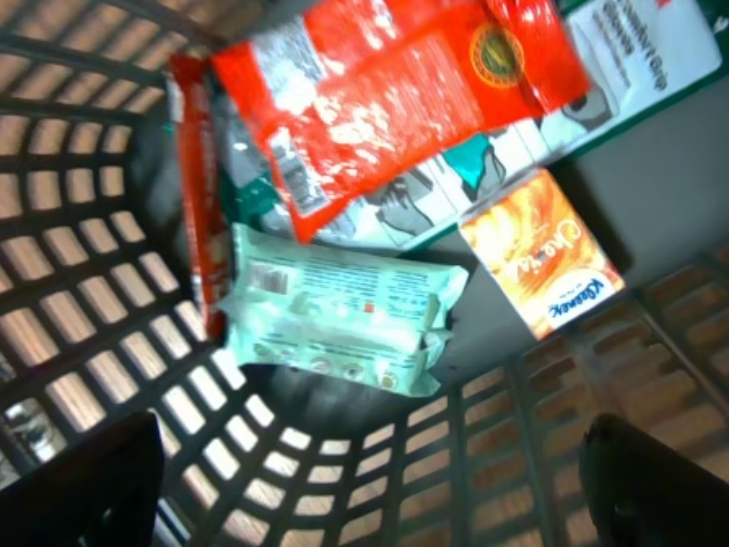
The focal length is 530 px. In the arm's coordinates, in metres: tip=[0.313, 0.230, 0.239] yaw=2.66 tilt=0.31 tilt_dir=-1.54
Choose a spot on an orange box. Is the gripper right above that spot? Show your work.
Orange box: at (534, 245)
Spot straight below the gripper: (424, 250)
Gap right in the image ≈ 0.055 m
Gap up in the image ≈ 0.009 m
Image right, in the arm's axes = (cos(yaw), sin(yaw)) = (cos(2.66), sin(2.66)) = (-0.886, 0.463)
Image up, in the arm's axes = (-sin(yaw), cos(yaw)) = (-0.463, -0.886)
Move = gap right × image right + gap up × image up = 0.055 × (-0.886, 0.463) + 0.009 × (-0.463, -0.886) = (-0.053, 0.017) m
Target = tip + move = (0.313, 0.230) + (-0.053, 0.017) = (0.260, 0.247) m
Length of the move = √((-0.053)² + 0.017²) = 0.056 m
Lined up (within 0.02 m)? 0.056 ≥ 0.02, so no
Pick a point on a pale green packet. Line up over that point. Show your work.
Pale green packet: at (336, 311)
Spot straight below the gripper: (424, 250)
Gap right in the image ≈ -0.046 m
Gap up in the image ≈ -0.032 m
Image right, in the arm's axes = (cos(yaw), sin(yaw)) = (cos(2.66), sin(2.66)) = (-0.886, 0.463)
Image up, in the arm's axes = (-sin(yaw), cos(yaw)) = (-0.463, -0.886)
Move = gap right × image right + gap up × image up = -0.046 × (-0.886, 0.463) + (-0.032) × (-0.463, -0.886) = (0.056, 0.007) m
Target = tip + move = (0.313, 0.230) + (0.056, 0.007) = (0.369, 0.237) m
Length of the move = √(0.056² + 0.007²) = 0.056 m
Lined up already (within 0.02 m)? 0.056 ≥ 0.02, so no
